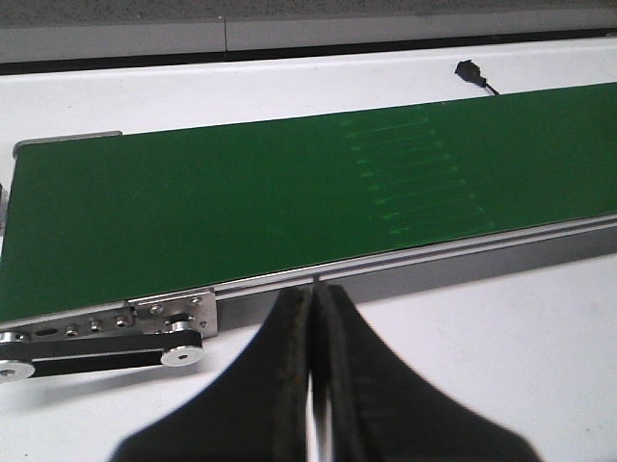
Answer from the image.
### How far is pixel x=596, y=226 from me, looking through this camera? In mm, please.
380 millimetres

### How far is pixel x=546, y=377 from me, looking through this camera? In mm, please.
356 millimetres

### How far is pixel x=327, y=249 from me, looking through this camera? In mm, please.
329 millimetres

### How far is pixel x=594, y=408 from me, looking through this camera? In mm, please.
344 millimetres

### How far is pixel x=10, y=169 from me, looking through this camera? In mm, please.
436 millimetres

### How far is pixel x=362, y=180 from me, looking through this camera? In mm, please.
371 millimetres

### From where this photo was taken, how far away is pixel x=493, y=316? In mm, please.
385 millimetres

